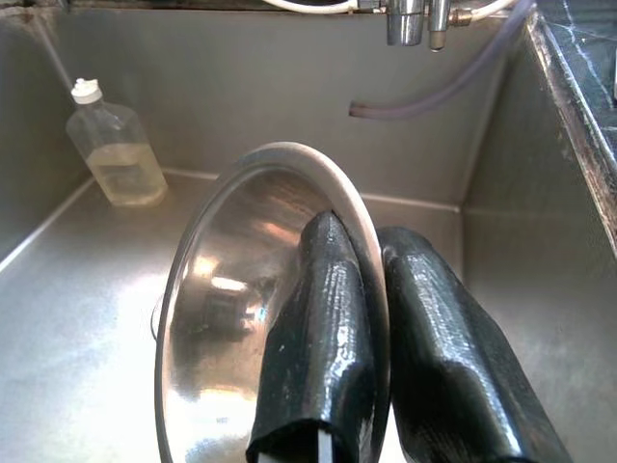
**distance from camera to the spot at pixel column 222, row 283? Write numbers in words.**
Seventeen centimetres.

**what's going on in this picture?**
a gripper with black-covered fingers is holding a shiny metal bowl inside a metal sink, with a clear bottle in the back left corner.

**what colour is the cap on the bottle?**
white

**Estimate depth: the spot at pixel column 235, row 115. Write numbers in words.**
Forty-seven centimetres.

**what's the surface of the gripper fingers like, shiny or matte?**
shiny and a bit wrinkled

**So how far away from us is the bowl near column 226, row 318 in this picture? Write numbers in words.**
Seventeen centimetres.

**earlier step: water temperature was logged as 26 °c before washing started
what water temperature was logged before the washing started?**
it was logged as 26 °c.

